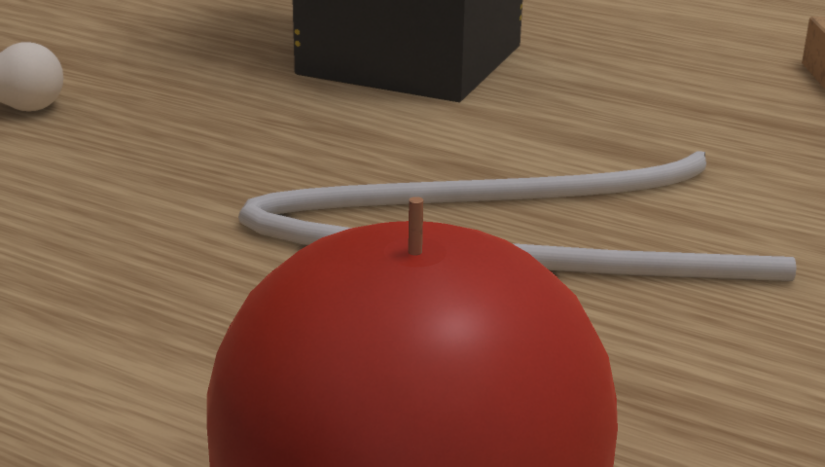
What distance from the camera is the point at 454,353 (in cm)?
20.2

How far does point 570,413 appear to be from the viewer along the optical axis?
0.687 feet

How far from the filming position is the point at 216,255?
1.192ft

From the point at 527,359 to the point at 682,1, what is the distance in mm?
418

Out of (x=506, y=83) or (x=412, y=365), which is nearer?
(x=412, y=365)

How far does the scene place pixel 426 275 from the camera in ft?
0.699

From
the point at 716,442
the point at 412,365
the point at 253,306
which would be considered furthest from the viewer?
the point at 716,442

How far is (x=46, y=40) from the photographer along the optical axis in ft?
1.725

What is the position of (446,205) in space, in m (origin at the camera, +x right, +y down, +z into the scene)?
(0.011, -0.009, 0.394)

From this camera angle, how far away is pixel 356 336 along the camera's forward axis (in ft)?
0.672

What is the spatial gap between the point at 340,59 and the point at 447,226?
0.855 ft

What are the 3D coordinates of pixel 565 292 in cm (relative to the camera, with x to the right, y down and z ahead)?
(2.8, 1.1, 22.8)

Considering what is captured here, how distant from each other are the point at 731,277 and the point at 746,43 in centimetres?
21.3

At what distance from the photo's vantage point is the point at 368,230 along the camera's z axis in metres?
0.231

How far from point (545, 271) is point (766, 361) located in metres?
0.116

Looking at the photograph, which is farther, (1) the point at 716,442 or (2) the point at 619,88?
(2) the point at 619,88

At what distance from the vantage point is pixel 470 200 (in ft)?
1.296

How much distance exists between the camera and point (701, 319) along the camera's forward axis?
336mm

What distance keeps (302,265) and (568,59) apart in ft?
1.027

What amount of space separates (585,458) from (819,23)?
1.102 feet

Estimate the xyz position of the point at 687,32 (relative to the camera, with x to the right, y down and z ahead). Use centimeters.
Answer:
(12.1, -8.8, 54.9)

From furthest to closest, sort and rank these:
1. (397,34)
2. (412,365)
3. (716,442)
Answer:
(397,34) → (716,442) → (412,365)

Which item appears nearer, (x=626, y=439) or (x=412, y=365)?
(x=412, y=365)
